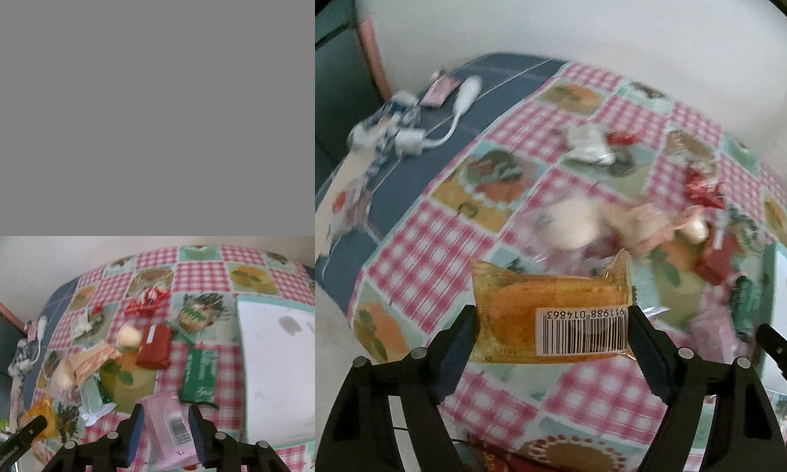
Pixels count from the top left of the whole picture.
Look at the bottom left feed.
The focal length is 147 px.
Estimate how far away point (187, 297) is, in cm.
26.4
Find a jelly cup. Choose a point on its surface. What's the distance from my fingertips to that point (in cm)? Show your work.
Where the fingertips would meet: at (166, 409), depth: about 12.9 cm
Jelly cup: at (129, 336), depth: about 22.7 cm
Forward = object depth - fingertip depth = 22.7 - 12.9 = 9.8 cm
Right of the fingertips: about -5.8 cm
Down from the fingertips: about -8.8 cm
Straight-line distance = sqrt(forward^2 + right^2 + down^2) = sqrt(9.8^2 + (-5.8)^2 + (-8.8)^2) = 14.4 cm
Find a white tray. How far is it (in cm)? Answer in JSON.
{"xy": [291, 365], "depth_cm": 16.8}
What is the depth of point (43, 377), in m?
0.31
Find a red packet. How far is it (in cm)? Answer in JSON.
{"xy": [155, 346], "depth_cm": 21.1}
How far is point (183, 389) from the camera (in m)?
0.18
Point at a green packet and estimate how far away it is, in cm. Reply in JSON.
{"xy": [200, 374], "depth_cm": 18.0}
